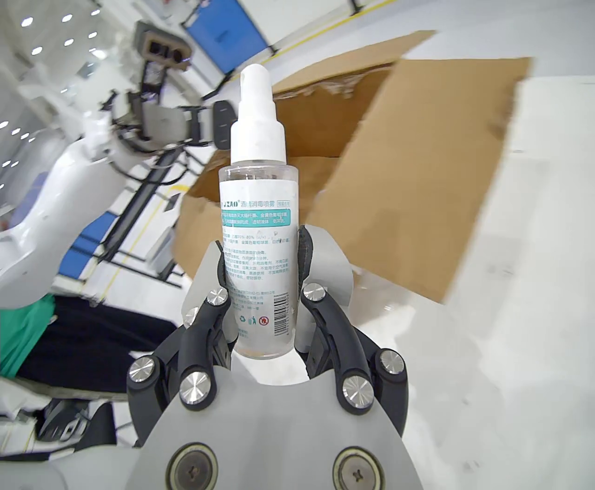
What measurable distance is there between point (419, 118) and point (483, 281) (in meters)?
0.189

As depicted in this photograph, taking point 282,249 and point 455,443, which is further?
point 455,443

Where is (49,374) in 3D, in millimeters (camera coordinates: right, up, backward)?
(-639, -372, -554)

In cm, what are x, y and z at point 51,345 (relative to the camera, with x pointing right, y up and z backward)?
(-66.1, -30.6, -59.1)

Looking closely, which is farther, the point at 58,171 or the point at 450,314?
the point at 58,171

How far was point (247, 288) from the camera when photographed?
100 mm

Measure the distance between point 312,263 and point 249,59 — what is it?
4.679m

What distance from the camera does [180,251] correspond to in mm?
372

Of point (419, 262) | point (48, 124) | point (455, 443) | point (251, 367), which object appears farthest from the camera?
point (48, 124)

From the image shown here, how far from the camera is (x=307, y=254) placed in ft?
0.327

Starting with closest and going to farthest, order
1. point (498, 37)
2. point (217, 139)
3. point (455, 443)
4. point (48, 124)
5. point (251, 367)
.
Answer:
point (455, 443) < point (217, 139) < point (251, 367) < point (498, 37) < point (48, 124)

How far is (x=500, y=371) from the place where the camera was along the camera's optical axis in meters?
0.191

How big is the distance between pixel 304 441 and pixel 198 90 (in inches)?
202.89

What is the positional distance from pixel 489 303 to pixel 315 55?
2.981 meters

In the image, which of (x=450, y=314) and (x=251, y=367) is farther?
(x=251, y=367)

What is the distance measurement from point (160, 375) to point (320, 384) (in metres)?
0.048

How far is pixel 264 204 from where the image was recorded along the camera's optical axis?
96 millimetres

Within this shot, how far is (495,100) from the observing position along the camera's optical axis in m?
0.161

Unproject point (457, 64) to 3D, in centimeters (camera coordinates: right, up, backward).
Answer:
(16.4, 16.5, -19.1)

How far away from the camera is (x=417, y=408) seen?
0.218 metres

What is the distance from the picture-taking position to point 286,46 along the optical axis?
10.120ft

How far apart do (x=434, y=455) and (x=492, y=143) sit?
11.25 inches

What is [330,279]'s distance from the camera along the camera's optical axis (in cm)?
9.1
